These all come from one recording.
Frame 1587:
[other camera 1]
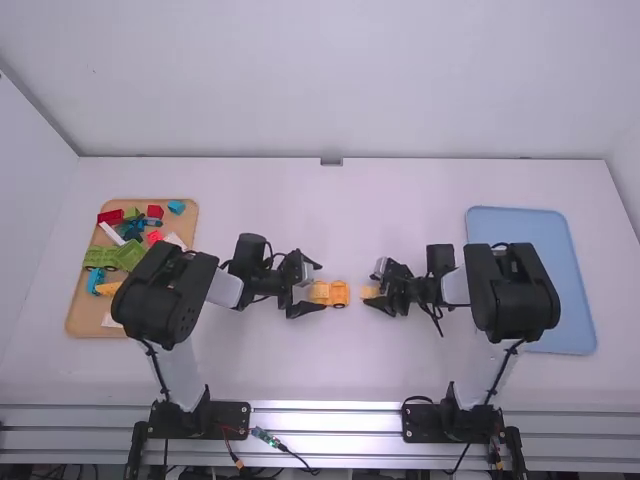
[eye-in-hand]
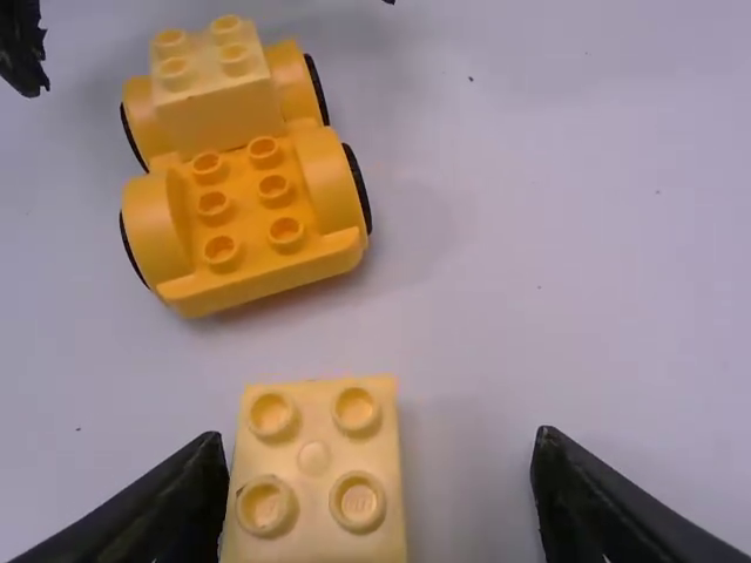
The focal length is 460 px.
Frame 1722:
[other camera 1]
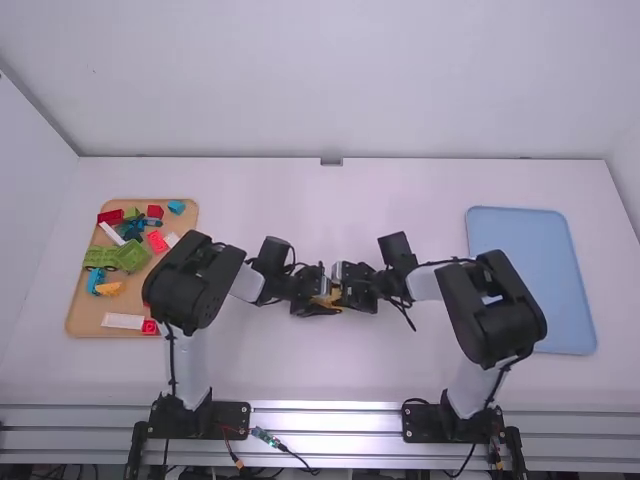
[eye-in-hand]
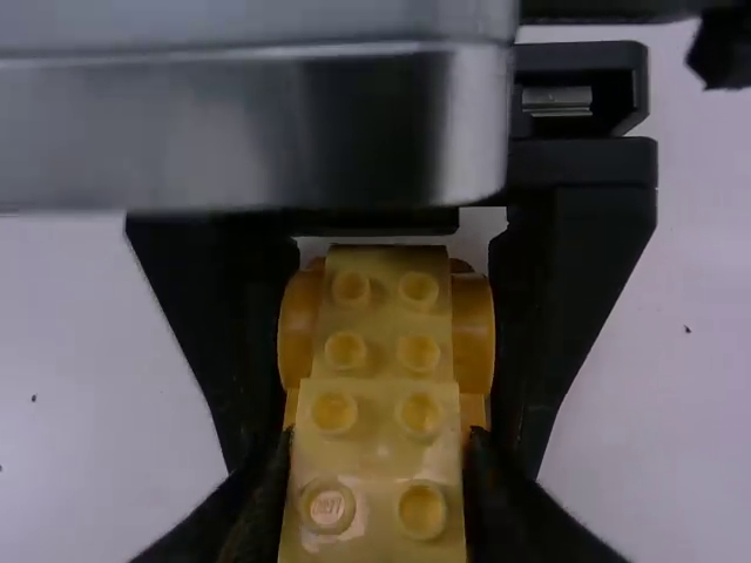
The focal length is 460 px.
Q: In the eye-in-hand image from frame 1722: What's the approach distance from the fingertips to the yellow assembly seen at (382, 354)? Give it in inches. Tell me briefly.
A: 0.5 in forward.
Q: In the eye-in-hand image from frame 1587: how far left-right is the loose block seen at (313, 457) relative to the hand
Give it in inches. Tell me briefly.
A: For the loose block seen at (313, 457): 0.5 in left.
